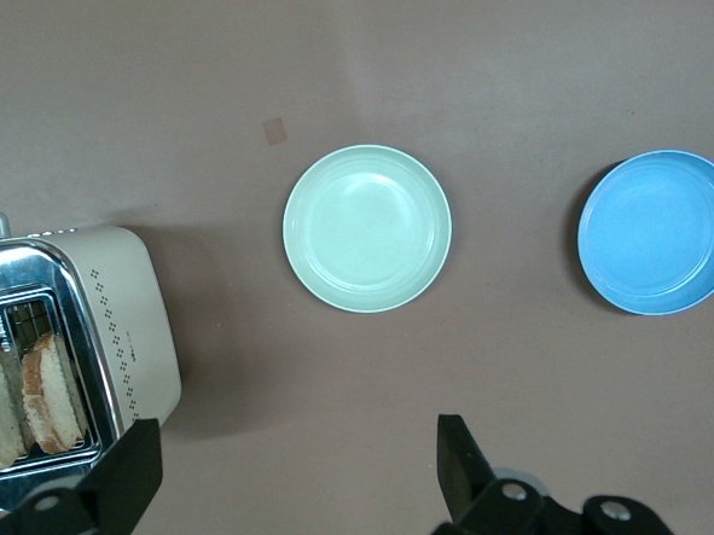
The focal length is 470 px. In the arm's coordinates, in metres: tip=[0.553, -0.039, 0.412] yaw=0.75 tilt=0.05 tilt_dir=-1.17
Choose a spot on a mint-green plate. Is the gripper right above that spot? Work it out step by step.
Mint-green plate: pixel (366, 232)
Where the gripper would land: (328, 256)
Offset right in the image ≈ 0.047 m
Offset up in the image ≈ 0.029 m
Image right, in the arm's axes = (cos(yaw), sin(yaw)) = (cos(0.75), sin(0.75)) = (0.732, 0.682)
Image up, in the arm's axes = (-sin(yaw), cos(yaw)) = (-0.682, 0.732)
Move = offset right · image right + offset up · image up = 0.047 · (0.732, 0.682) + 0.029 · (-0.682, 0.732) = (0.015, 0.053) m
New position = tip + move = (0.553, -0.039) + (0.015, 0.053) = (0.568, 0.014) m
Length of the move = √(0.015² + 0.053²) = 0.055 m
Lined up (within 0.02 m)? 0.055 ≥ 0.02, so no
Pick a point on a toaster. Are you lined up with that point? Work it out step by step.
Toaster: pixel (79, 284)
Where the gripper would land: (328, 256)
Offset right in the image ≈ -0.217 m
Offset up in the image ≈ 0.003 m
Image right, in the arm's axes = (cos(yaw), sin(yaw)) = (cos(0.75), sin(0.75)) = (0.732, 0.682)
Image up, in the arm's axes = (-sin(yaw), cos(yaw)) = (-0.682, 0.732)
Move = offset right · image right + offset up · image up = -0.217 · (0.732, 0.682) + 0.003 · (-0.682, 0.732) = (-0.161, -0.146) m
New position = tip + move = (0.553, -0.039) + (-0.161, -0.146) = (0.392, -0.185) m
Length of the move = √((-0.161)² + (-0.146)²) = 0.217 m
Lined up (within 0.02 m)? 0.217 ≥ 0.02, so no
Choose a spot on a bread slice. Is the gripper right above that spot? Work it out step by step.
Bread slice: pixel (57, 420)
Where the gripper would land: (328, 256)
Offset right in the image ≈ -0.223 m
Offset up in the image ≈ -0.104 m
Image right, in the arm's axes = (cos(yaw), sin(yaw)) = (cos(0.75), sin(0.75)) = (0.732, 0.682)
Image up, in the arm's axes = (-sin(yaw), cos(yaw)) = (-0.682, 0.732)
Move = offset right · image right + offset up · image up = -0.223 · (0.732, 0.682) + (-0.104) · (-0.682, 0.732) = (-0.092, -0.228) m
New position = tip + move = (0.553, -0.039) + (-0.092, -0.228) = (0.461, -0.267) m
Length of the move = √((-0.092)² + (-0.228)²) = 0.246 m
Lined up (within 0.02 m)? 0.246 ≥ 0.02, so no
